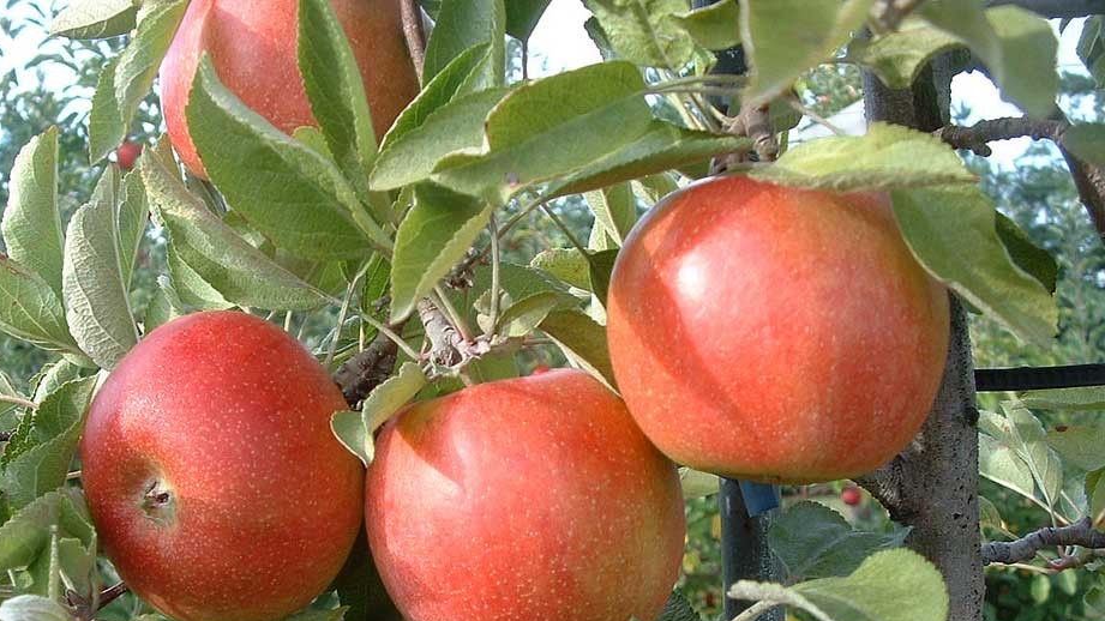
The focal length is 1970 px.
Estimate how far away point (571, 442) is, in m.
0.49
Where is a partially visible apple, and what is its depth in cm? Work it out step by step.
Pixel: (776, 330)
Endpoints: (611, 284), (941, 379)
Span in the image = √((941 - 611)² + (379 - 284)²) = 343 px
Real span ≈ 7.9 cm
Depth = focal length · real span / span in the image = 1970 · 7.9 / 343 = 45.4 cm
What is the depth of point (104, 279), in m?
0.58
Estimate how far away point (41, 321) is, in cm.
61.7
